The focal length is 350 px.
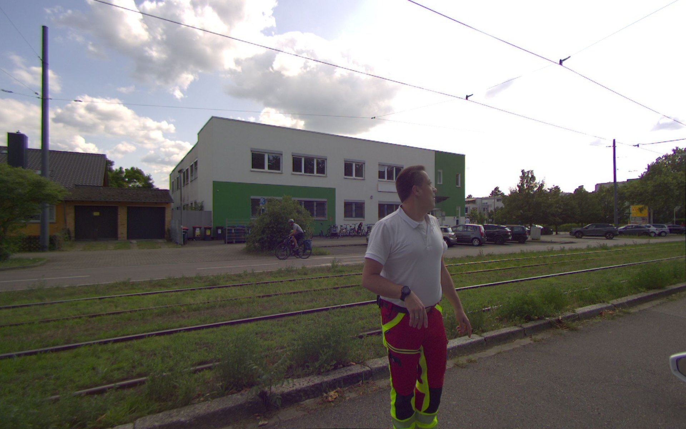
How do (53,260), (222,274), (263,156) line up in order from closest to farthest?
(222,274) < (53,260) < (263,156)

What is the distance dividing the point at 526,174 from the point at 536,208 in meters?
5.57

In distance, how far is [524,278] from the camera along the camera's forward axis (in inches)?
343

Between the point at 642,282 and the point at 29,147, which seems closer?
the point at 642,282

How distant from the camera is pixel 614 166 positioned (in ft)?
138

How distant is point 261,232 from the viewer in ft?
58.9

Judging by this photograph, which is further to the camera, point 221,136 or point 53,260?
point 221,136

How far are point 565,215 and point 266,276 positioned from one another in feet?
159

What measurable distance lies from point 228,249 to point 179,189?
90.3ft

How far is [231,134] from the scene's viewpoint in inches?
1105

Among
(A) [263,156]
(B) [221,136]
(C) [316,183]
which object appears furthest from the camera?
(C) [316,183]

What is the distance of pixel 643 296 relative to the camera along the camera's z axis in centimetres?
666

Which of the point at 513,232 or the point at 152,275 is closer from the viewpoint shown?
the point at 152,275

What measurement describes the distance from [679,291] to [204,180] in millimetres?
28867

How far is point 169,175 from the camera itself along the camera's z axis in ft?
172

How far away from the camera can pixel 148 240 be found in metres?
22.8

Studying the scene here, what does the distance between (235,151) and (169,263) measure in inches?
659

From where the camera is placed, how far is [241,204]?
2846cm

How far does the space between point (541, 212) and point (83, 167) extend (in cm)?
4743

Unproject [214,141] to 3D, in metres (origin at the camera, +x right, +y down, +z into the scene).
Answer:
(-10.19, -5.66, 27.33)

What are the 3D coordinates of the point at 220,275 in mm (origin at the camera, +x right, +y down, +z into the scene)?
(-3163, 1416, 8896)

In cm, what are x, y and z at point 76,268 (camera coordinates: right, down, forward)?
(-905, 167, 1184)

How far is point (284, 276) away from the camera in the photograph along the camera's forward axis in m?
9.02
